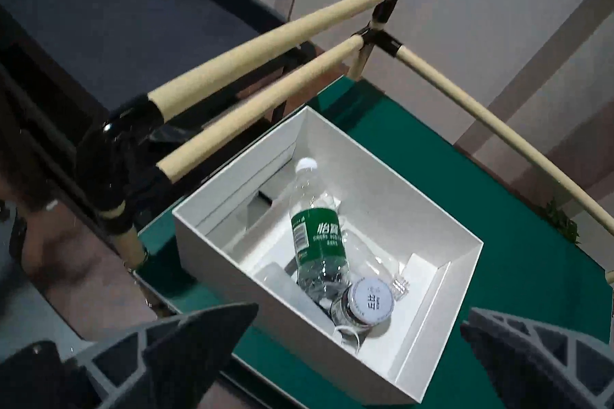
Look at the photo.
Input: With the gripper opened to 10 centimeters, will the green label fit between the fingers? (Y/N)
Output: Y
